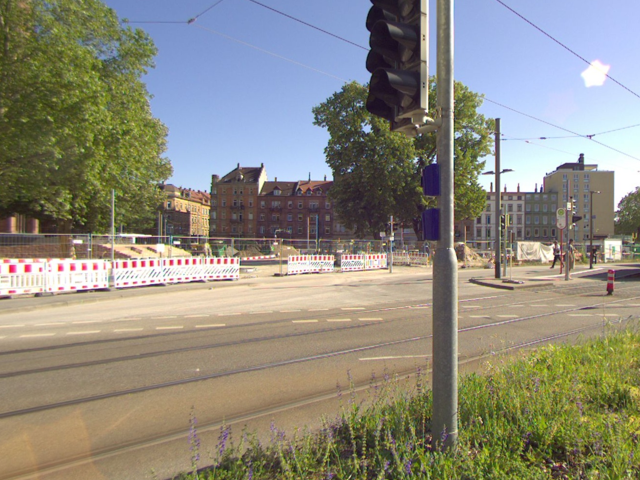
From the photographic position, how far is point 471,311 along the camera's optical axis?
10369 millimetres

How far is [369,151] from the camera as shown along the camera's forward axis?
161ft

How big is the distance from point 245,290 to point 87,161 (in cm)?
1808

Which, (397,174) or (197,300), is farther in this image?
(397,174)

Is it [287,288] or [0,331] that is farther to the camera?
[287,288]

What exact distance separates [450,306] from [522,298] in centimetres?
287

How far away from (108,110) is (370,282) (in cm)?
1931

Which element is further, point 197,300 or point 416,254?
point 416,254

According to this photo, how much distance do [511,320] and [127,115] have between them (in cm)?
2632

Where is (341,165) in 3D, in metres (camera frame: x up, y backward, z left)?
(8.39, -55.84, -2.62)

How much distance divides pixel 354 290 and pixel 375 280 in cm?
443

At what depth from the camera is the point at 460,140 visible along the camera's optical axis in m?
55.2

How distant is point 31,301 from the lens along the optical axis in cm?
1306

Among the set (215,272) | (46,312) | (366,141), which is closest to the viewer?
(46,312)

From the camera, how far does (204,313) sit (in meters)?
10.8

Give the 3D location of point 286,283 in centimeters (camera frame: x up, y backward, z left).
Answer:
(-168, -1974, 131)

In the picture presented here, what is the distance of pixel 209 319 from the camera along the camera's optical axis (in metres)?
9.71

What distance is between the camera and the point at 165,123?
44896 millimetres

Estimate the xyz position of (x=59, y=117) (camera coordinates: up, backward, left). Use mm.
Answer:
(5816, -25348, 12739)

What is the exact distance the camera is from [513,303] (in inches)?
461

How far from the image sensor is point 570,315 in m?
9.58

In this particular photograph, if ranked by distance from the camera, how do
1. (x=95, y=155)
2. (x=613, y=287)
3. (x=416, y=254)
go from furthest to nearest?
1. (x=416, y=254)
2. (x=95, y=155)
3. (x=613, y=287)

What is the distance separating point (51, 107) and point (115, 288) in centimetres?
1330
